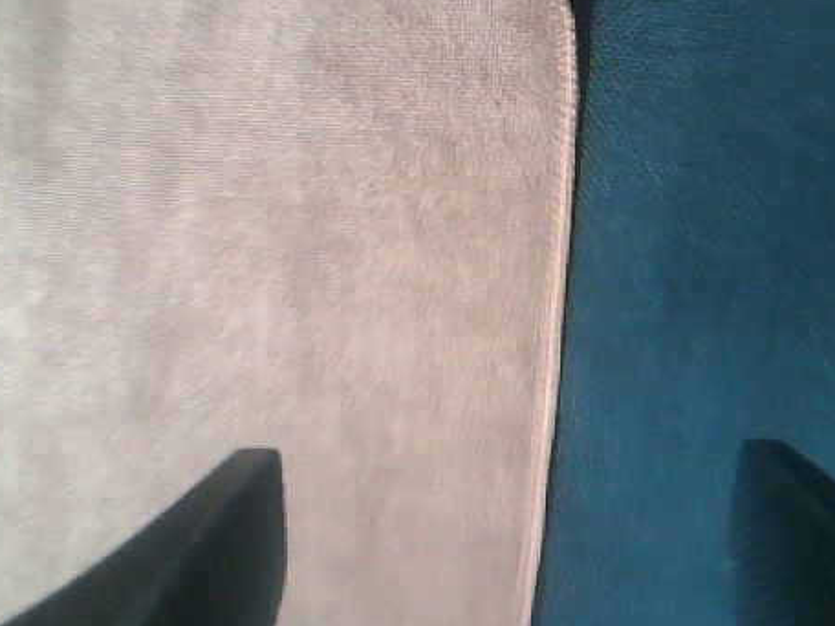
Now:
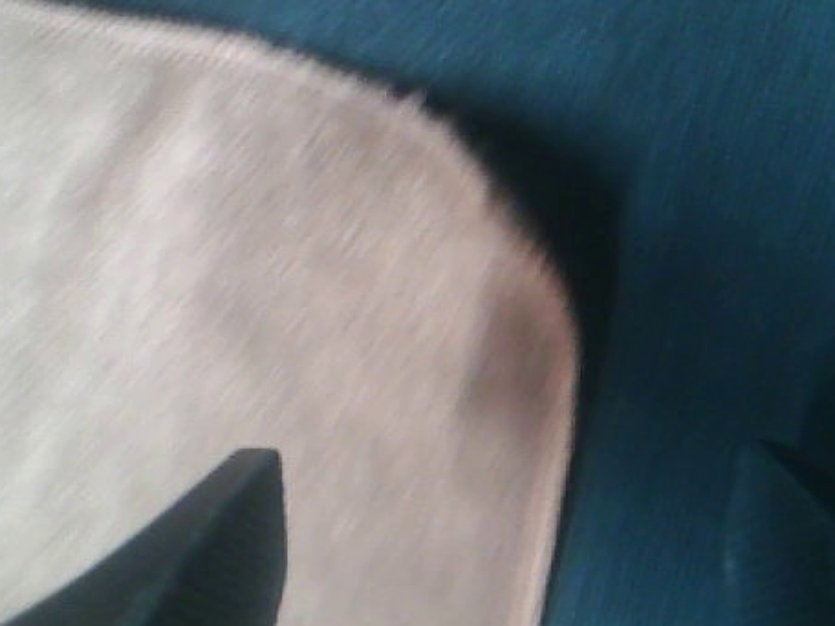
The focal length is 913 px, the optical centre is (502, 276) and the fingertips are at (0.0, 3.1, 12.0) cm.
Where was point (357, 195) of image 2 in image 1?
out of view
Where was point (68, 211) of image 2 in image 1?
[192, 22]
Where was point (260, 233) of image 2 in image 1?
[344, 3]
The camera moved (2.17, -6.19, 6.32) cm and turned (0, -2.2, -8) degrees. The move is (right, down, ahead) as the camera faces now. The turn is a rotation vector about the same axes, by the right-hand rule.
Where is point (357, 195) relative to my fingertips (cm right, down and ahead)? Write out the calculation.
In image 1: out of view, so can't triangulate
Depth by eye ≈ 15.0 cm
Right of the camera = (x - centre x) × depth / focal length = (357 - 502) × 15.0 / 913 = -2.4 cm
Down from the camera = (y - centre y) × depth / focal length = (195 - 276) × 15.0 / 913 = -1.3 cm
Offset = (right, down, depth) - fingertips = (-2.4, -1.3, 15.0) - (0.0, 3.1, 12.0) = (-2.4, -4.4, 3.0) cm
Between the fingers? no
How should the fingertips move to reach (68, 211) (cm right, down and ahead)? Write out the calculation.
In image 1: (192, 22)
Lens distortion: small
Without the rotation = (192, 22) rotated by (0, 2.2, 8) degrees = (268, -13)
Disparity in y = -13 - 211 = -224 px
Pixels from centre = -13 - 276 = -289 px
Depth = (focal length × move down - pixels from centre × move ahead) / disparity = (913 × (-6.19) - (-289) × 6.32) / (-224) = (-5651.47 - (-1826.48)) / (-224) = -3824.99 / (-224) = 17.1 cm
Right of the camera = (x - centre x) × depth / focal length = (68 - 502) × 17.1 / 913 = -8.1 cm
Down from the camera = (y - centre y) × depth / focal length = (211 - 276) × 17.1 / 913 = -1.2 cm
Offset = (right, down, depth) - fingertips = (-8.1, -1.2, 17.1) - (0.0, 3.1, 12.0) = (-8.1, -4.3, 5.1) cm
Between the fingers? no
